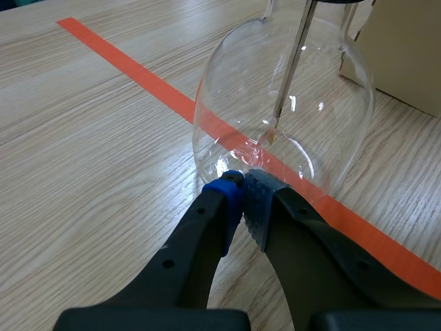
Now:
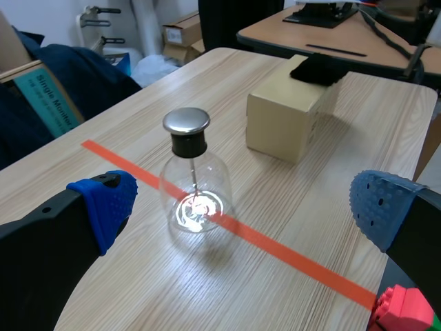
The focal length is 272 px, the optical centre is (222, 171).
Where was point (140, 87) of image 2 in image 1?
out of view
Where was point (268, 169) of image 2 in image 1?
[386, 116]
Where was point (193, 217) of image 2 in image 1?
hidden
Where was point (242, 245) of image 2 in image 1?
hidden
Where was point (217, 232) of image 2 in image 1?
hidden
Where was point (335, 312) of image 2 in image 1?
out of view
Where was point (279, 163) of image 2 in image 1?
[405, 110]
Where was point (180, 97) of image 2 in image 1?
out of view
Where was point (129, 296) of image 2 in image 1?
out of view
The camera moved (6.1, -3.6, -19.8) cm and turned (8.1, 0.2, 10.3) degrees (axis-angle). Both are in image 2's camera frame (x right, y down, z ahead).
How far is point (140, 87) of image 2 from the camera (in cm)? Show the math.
Same point in image 1: out of view, so can't triangulate
Depth: about 79.2 cm
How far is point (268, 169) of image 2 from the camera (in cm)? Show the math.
Same point in image 1: (386, 116)
Lens distortion: small
Without the rotation = (386, 116) rotated by (-8.1, -0.2, -10.3) degrees = (372, 128)
Disparity in x = 372 - 268 = 104 px
Pixels from centre = 372 - 222 = 150 px
Depth = (focal length * move right - pixels from centre * move ahead) / disparity = (272 * 6.1 - 150 * (-19.8)) / 104 = (1659.2 - (-2970)) / 104 = 4629.2 / 104 = 44.5 cm
